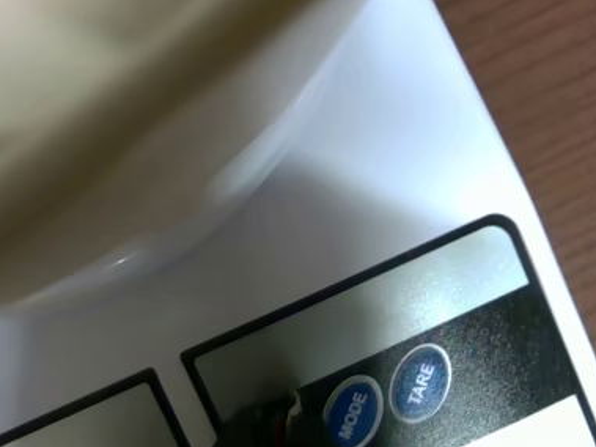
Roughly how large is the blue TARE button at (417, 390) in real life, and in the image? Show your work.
True size ≈ 1.6 cm
Edges: (407, 422), (433, 345)
Apparent size = √((433 - 407)² + (422 - 345)²) = 81 px
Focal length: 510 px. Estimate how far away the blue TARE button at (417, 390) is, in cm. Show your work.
Distance = focal length · true size / apparent size = 510 · 1.6 / 81 = 10.1 cm
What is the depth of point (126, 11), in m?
0.100
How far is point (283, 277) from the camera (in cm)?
9.7
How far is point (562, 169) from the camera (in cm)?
11.7
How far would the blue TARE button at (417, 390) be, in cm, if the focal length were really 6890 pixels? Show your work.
Distance = focal length · true size / apparent size = 6890 · 1.6 / 81 = 136.1 cm
